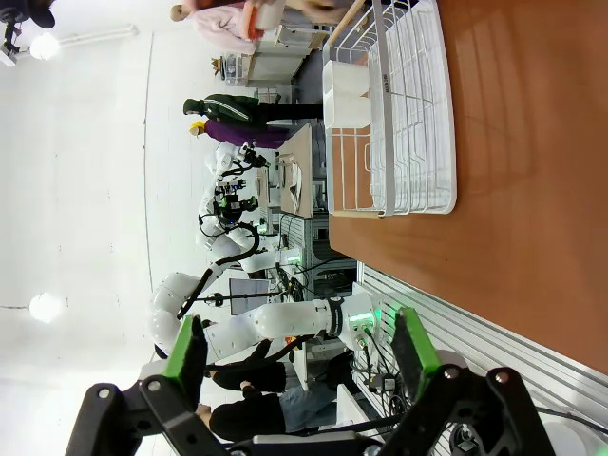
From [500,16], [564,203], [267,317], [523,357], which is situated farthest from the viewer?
[267,317]

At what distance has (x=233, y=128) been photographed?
4.19 m

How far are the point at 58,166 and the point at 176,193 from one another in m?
2.23

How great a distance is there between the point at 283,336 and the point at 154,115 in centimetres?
546.8

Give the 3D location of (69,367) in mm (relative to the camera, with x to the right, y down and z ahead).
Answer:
(-3839, 2149, 4419)

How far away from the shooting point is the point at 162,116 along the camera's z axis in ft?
17.37

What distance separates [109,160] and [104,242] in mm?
1383

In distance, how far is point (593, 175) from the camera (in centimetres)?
28.7

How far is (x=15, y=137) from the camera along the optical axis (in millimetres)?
4367

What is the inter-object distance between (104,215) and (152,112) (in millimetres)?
1909

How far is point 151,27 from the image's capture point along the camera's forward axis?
506.1 centimetres

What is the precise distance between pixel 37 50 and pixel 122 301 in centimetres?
497.6

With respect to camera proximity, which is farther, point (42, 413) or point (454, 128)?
point (42, 413)

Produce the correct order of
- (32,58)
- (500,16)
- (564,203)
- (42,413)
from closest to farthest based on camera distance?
(564,203) → (500,16) → (42,413) → (32,58)

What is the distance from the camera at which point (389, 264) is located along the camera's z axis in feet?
2.69

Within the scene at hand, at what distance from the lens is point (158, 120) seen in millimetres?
5277

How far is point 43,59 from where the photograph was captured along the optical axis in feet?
14.56

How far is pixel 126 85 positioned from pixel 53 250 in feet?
10.20

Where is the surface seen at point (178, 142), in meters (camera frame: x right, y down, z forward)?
(-2.116, -1.573, 5.368)

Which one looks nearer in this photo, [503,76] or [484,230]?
[503,76]

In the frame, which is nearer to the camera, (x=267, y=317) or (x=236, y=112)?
(x=267, y=317)

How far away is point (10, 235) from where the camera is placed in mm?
4412

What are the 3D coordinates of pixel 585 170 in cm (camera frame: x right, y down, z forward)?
(32.6, -7.6, 29.8)
